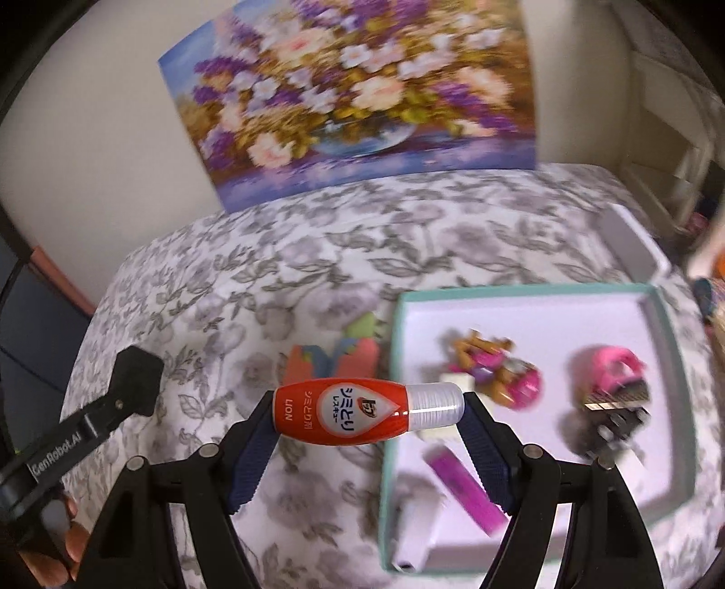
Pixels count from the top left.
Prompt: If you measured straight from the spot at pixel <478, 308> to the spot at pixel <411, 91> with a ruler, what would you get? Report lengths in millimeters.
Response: 324 millimeters

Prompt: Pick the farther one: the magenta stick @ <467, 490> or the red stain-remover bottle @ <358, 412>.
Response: the magenta stick

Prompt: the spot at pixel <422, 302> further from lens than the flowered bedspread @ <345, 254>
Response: no

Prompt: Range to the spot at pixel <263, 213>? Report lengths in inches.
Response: 18 inches

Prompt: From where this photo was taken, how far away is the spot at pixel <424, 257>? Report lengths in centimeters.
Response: 31 centimeters

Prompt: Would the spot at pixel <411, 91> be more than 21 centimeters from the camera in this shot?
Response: yes

